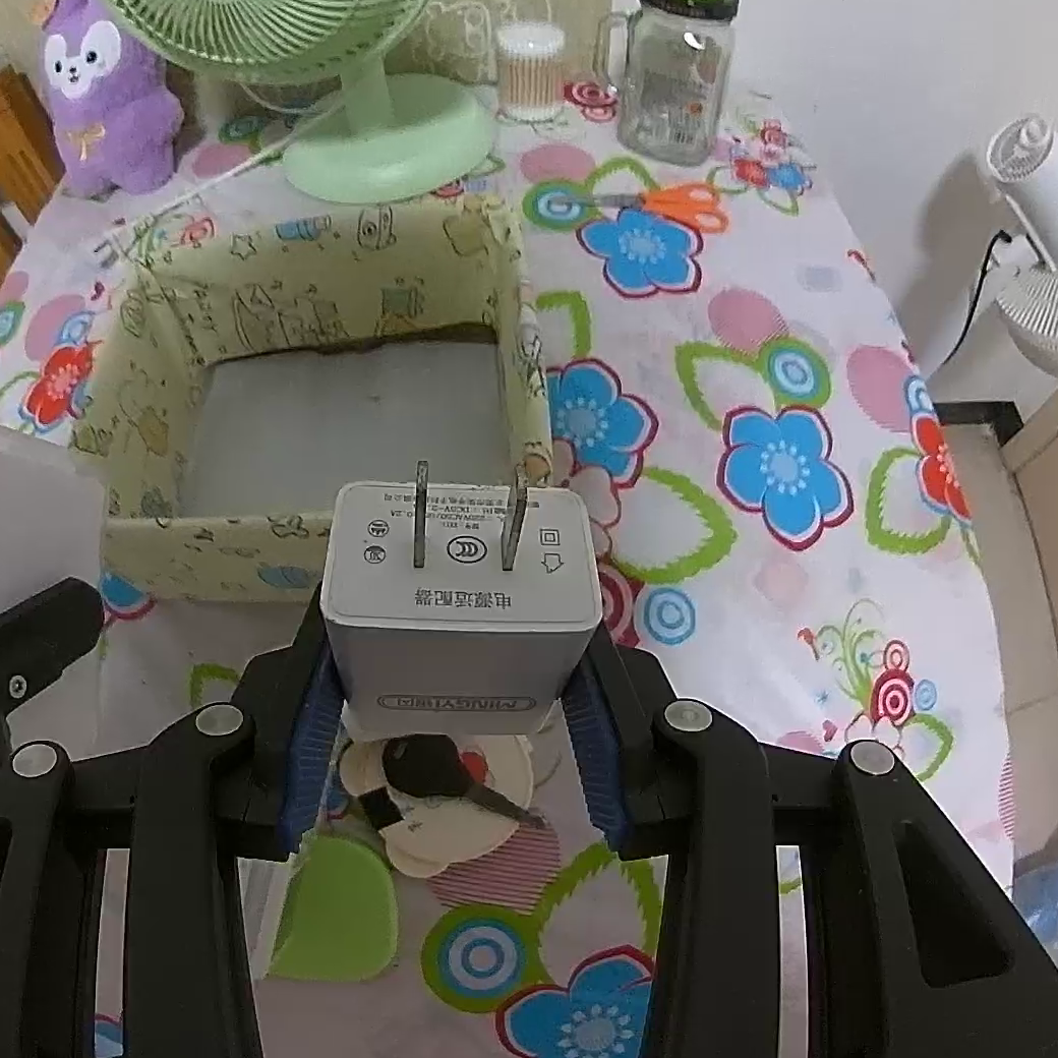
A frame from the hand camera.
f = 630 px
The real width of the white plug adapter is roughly 1.6 inches.
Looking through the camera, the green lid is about 8.4 inches away.
